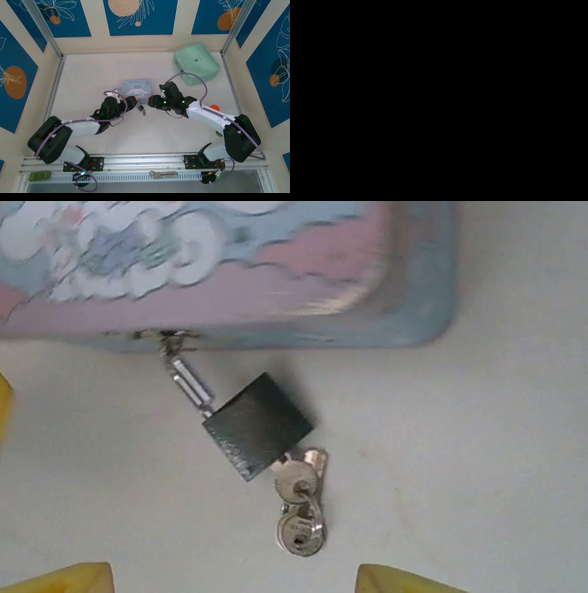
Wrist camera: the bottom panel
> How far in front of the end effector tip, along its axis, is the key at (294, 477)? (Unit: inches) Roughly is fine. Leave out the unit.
4
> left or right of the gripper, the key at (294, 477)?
right
